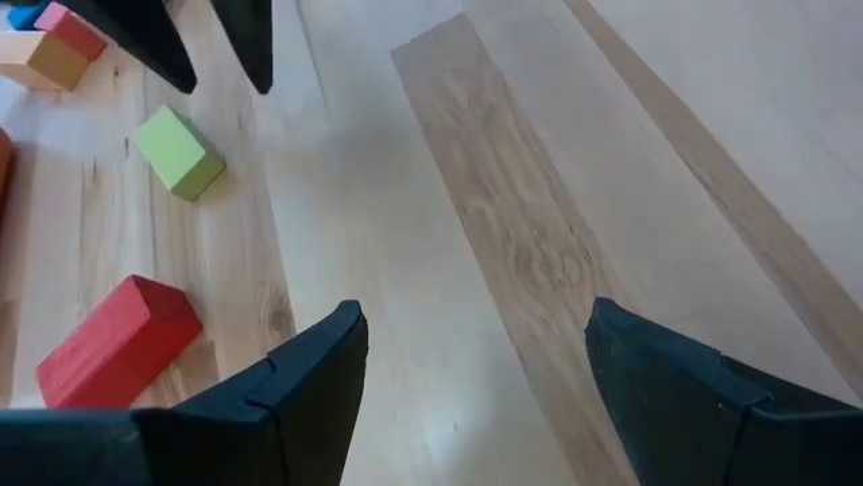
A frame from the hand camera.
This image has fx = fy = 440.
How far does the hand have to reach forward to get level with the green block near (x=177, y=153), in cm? approx. 15.2 cm
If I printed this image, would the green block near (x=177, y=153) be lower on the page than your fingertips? no
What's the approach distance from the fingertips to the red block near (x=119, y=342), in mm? approx. 67 mm
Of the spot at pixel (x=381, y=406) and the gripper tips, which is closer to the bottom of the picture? the spot at pixel (x=381, y=406)
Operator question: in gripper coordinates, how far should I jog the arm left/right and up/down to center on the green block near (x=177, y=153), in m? 0.157 m to the left, 0.022 m up
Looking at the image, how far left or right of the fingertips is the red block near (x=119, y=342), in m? 0.149 m to the left
